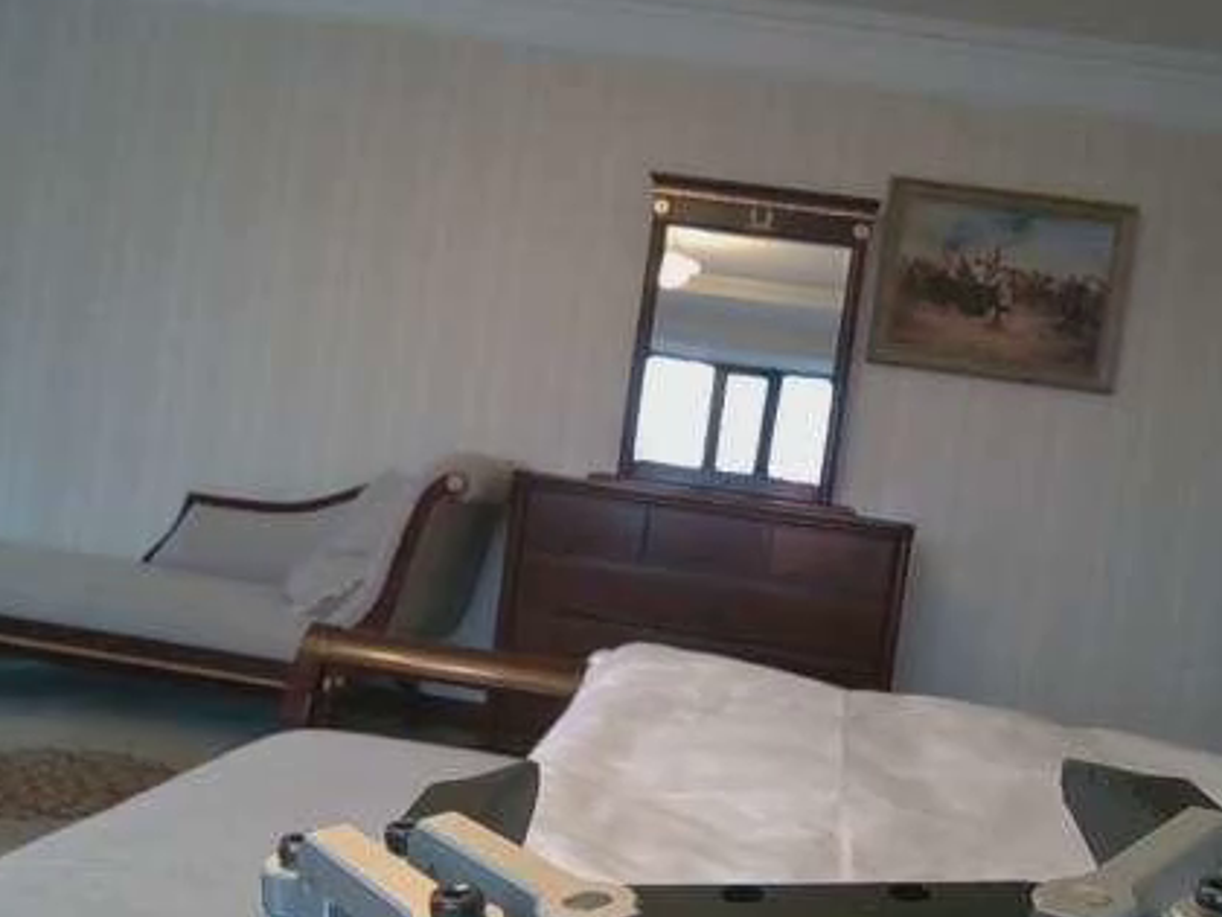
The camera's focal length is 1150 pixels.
Prompt: Give me the direct distance from the dark dresser at pixel (x=789, y=586) to the framed painting at pixel (x=999, y=286). Give it in centimeters.
Response: ~123 cm

Prompt: From this photo, how wide is the framed painting at pixel (x=999, y=286), in centimeters?
Response: I'd estimate 80 cm.

Prompt: The pillow at pixel (x=359, y=548) — depth, in centimeters?
Response: The camera is 324 cm from the pillow at pixel (x=359, y=548).

Prompt: Compute the depth of the dark dresser at pixel (x=789, y=586) in camera coordinates. Give it in centimeters.
Response: About 325 cm.

Prompt: How much distance separates the camera from the framed painting at pixel (x=999, y=286), in centimeters?
Response: I'd say 366 cm.

